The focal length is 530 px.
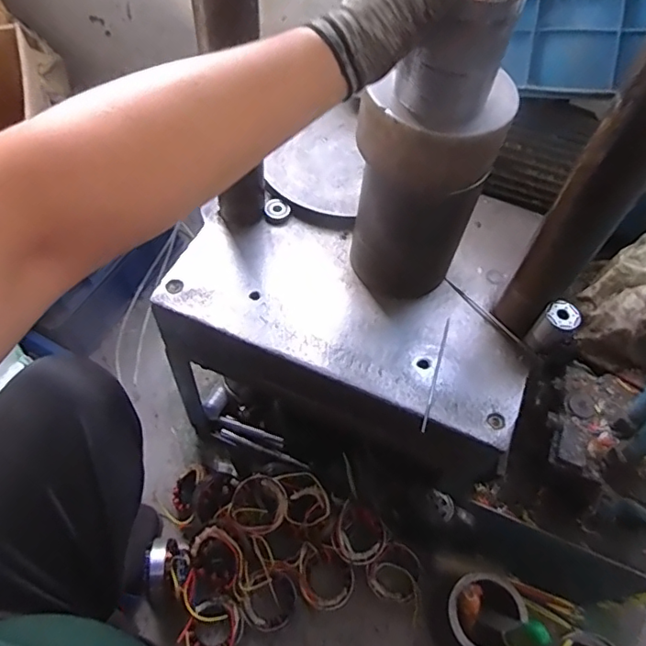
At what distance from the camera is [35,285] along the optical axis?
0.978ft

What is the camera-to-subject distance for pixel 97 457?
546 mm

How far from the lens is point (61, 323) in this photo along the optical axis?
100.6cm

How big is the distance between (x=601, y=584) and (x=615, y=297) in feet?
1.386

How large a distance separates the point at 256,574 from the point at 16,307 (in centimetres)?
70.0

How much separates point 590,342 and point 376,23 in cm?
56.6

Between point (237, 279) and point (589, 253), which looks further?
point (237, 279)

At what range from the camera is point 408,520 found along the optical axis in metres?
0.924

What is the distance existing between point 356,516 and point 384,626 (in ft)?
0.586

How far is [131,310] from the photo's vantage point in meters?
1.161

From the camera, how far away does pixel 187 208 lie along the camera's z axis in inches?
14.31

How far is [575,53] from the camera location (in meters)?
0.679

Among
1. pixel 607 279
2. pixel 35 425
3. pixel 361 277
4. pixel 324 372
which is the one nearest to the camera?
pixel 35 425

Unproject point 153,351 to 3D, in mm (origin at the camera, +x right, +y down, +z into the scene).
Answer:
(-352, 60, 1103)

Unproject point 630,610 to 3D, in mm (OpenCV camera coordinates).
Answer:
(505, 472, 871)

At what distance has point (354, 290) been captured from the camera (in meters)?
0.686

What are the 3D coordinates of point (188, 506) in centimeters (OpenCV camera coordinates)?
(-22.5, 30.8, 88.8)

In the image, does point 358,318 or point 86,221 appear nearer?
point 86,221

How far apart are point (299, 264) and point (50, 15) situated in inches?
43.55

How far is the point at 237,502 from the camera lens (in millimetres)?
854

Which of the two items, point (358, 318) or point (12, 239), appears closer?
point (12, 239)

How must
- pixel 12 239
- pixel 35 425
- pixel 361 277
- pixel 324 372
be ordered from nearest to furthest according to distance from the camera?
pixel 12 239, pixel 35 425, pixel 324 372, pixel 361 277

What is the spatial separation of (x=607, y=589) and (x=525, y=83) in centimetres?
74.0
